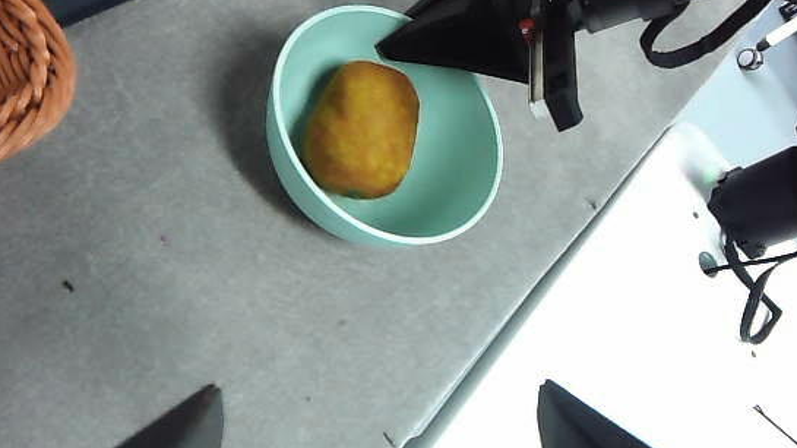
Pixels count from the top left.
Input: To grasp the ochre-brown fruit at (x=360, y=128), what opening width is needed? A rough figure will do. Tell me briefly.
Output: For the ochre-brown fruit at (x=360, y=128), the width is 5 cm.
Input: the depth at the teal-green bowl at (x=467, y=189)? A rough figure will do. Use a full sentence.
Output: The distance between the camera and the teal-green bowl at (x=467, y=189) comes out to 33 cm.
